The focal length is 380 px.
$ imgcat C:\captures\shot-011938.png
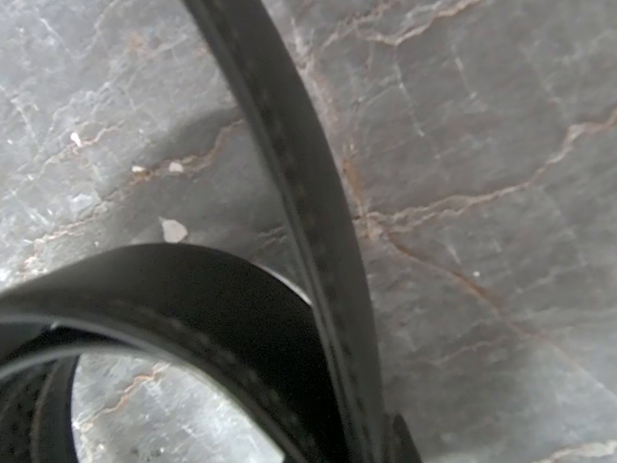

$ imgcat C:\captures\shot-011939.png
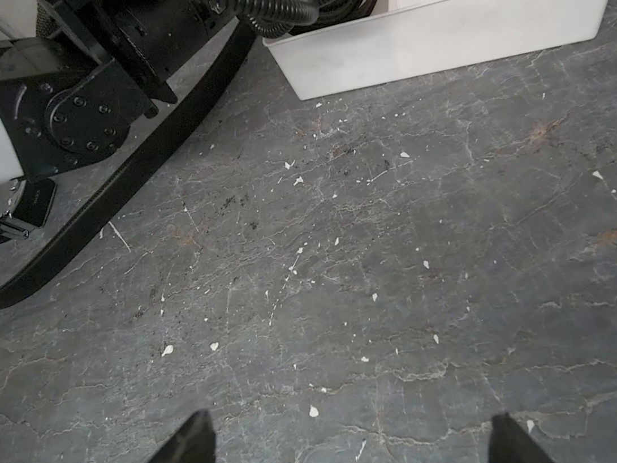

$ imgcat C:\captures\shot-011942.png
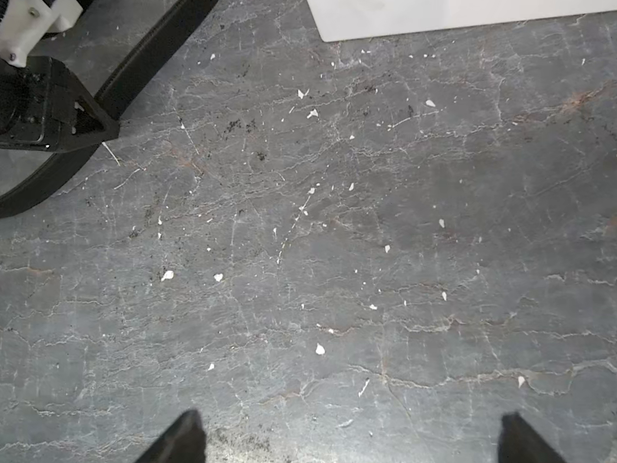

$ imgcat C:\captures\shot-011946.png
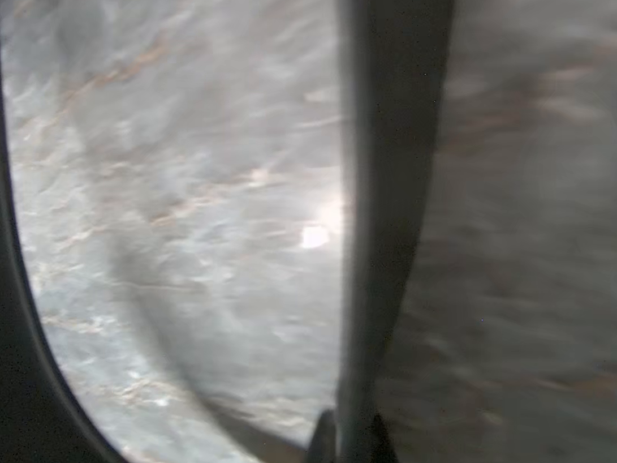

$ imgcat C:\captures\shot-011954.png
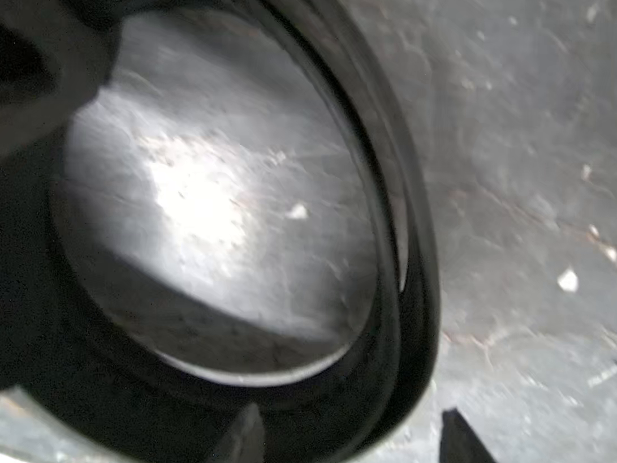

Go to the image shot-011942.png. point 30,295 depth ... 0.418 m
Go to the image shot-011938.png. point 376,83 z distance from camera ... 0.088 m
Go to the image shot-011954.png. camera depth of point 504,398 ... 0.142 m
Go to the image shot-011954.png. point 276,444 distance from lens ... 0.124 m
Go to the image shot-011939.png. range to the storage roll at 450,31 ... 0.325 m
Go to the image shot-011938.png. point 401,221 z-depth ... 0.093 m
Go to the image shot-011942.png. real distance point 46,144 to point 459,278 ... 0.343 m
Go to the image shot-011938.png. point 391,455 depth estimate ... 0.079 m
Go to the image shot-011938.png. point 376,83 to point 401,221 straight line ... 0.032 m
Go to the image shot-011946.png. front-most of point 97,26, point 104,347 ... Point 97,26
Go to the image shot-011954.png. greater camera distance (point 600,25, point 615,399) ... Point 615,399
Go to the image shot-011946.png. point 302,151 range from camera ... 0.076 m
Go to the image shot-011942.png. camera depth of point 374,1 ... 0.317 m
